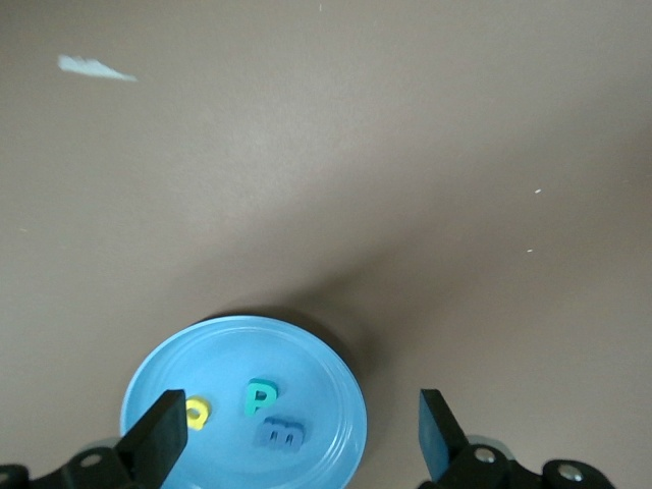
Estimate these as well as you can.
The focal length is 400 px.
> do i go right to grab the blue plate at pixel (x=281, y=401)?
No.
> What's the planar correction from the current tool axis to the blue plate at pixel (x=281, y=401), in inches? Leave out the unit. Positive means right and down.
[-1, 3]
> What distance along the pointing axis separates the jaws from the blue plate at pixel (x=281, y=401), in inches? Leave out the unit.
7
